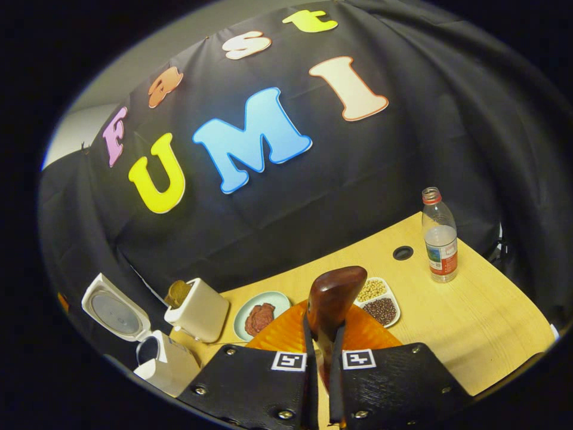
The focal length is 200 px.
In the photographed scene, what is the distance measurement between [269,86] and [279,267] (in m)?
0.769

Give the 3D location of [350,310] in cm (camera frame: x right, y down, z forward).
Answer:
(4.0, 7.3, 10.8)

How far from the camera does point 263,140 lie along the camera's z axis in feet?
1.949

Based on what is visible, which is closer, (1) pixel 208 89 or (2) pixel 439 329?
(2) pixel 439 329

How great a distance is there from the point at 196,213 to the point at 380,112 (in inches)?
30.81

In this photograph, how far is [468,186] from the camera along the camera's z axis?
43.0cm

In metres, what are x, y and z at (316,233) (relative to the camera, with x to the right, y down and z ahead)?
(0.105, 0.075, 0.669)

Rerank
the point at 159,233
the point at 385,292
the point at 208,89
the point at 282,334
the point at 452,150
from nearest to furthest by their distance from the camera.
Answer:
the point at 282,334
the point at 385,292
the point at 452,150
the point at 208,89
the point at 159,233

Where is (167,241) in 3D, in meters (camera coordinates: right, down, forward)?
(-0.556, 0.131, 0.756)

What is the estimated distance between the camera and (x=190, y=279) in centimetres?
81.3

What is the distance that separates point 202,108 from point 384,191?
2.512 ft

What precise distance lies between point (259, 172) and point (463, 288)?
2.186 feet

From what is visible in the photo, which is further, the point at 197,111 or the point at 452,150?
the point at 197,111

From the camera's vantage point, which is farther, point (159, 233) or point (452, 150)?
point (159, 233)

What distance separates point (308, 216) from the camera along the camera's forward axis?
0.651 metres

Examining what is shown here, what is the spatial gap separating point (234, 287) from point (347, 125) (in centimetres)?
86.0

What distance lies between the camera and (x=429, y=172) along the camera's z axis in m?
0.518

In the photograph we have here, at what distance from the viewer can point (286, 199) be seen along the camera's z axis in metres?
0.642

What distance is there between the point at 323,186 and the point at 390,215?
26.9cm

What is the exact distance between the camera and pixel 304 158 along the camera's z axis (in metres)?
0.589

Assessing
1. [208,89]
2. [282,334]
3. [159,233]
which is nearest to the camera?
[282,334]

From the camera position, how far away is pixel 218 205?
68.4 cm

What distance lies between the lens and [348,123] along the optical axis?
0.528 metres
